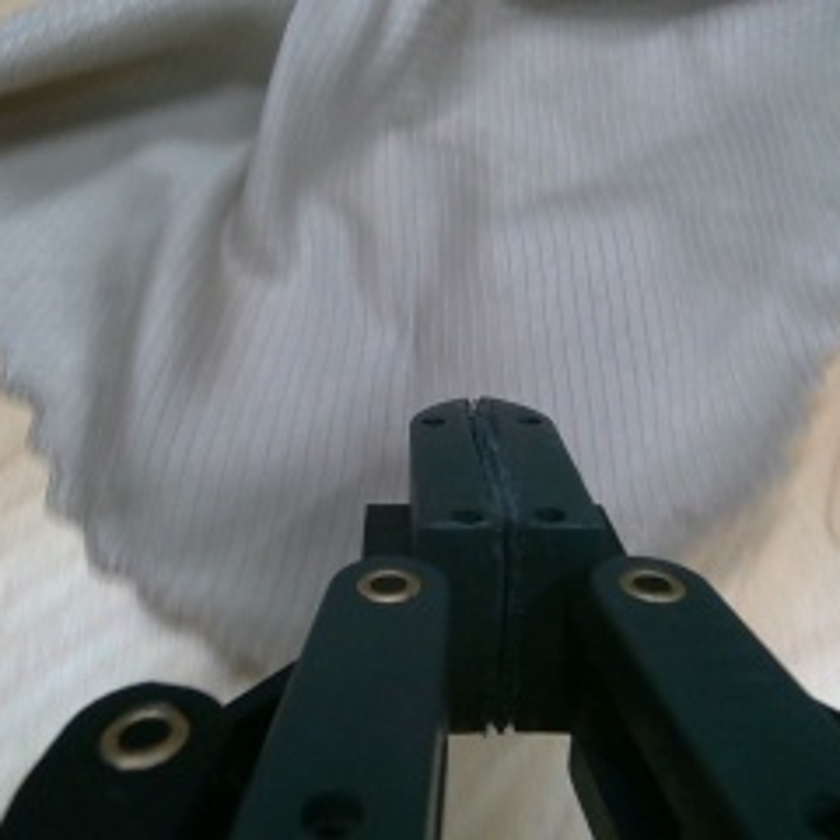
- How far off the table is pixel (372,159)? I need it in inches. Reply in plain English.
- It's 0.0 inches up.
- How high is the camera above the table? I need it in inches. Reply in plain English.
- The camera is at 5.0 inches.
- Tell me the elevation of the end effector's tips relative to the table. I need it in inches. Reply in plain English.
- The drop is 1.0 inches.
